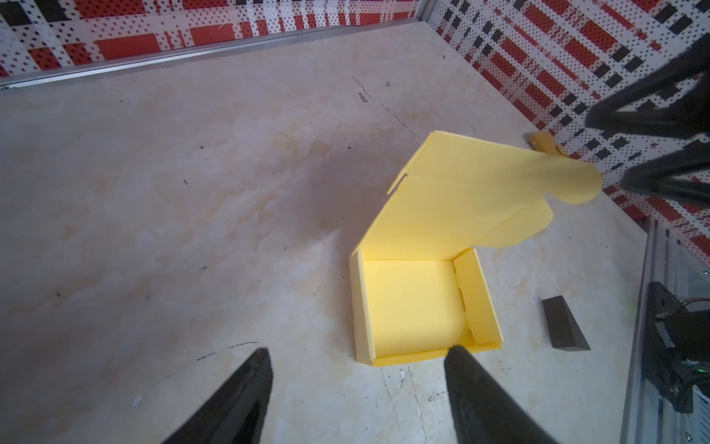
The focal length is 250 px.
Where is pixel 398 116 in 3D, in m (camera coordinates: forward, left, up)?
(0.443, -0.068, 0.170)

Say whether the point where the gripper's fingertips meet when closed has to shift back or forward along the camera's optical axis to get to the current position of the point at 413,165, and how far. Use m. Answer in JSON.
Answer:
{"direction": "forward", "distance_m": 0.070}

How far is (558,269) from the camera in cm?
40.1

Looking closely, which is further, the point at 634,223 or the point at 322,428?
the point at 634,223

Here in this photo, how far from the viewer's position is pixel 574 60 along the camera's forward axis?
547mm

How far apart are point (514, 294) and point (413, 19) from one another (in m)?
0.671

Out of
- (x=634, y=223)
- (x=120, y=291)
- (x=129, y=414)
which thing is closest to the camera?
(x=129, y=414)

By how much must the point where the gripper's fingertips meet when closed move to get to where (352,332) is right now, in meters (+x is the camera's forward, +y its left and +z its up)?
(0.164, 0.007, -0.058)

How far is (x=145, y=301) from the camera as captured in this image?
0.705ft

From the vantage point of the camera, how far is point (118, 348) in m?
0.197

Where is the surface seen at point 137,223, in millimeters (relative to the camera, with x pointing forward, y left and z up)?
(240, 214, -4)

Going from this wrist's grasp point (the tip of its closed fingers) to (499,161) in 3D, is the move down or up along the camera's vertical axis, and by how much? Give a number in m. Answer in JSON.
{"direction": "up", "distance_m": 0.088}

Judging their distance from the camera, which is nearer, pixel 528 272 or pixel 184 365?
pixel 184 365

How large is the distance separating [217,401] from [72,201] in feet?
0.939

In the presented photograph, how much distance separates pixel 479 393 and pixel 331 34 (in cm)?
57.9

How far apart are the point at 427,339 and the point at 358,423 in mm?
105

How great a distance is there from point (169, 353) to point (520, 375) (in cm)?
36.7

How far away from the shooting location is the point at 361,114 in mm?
413

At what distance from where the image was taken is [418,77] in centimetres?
52.2

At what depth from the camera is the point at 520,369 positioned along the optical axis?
30.1cm

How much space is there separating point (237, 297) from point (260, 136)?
194mm

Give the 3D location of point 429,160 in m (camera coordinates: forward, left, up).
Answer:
(0.162, -0.044, 0.035)

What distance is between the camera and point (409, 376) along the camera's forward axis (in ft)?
0.844

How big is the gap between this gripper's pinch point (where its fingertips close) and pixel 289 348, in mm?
166

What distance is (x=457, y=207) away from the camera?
0.715ft

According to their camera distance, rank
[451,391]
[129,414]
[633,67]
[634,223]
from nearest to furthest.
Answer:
1. [451,391]
2. [129,414]
3. [633,67]
4. [634,223]

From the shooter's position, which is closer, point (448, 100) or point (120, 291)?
point (120, 291)
